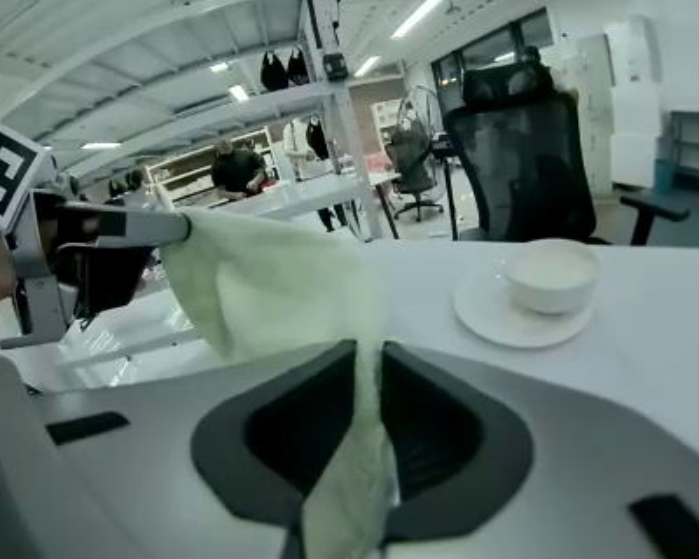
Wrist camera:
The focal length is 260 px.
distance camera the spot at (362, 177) Around 0.95 m.
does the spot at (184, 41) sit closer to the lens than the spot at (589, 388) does Nope.
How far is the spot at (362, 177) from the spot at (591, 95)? Around 2.85 m.
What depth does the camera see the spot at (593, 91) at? Around 1.55 m.
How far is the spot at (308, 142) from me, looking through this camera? Around 1.38 m.
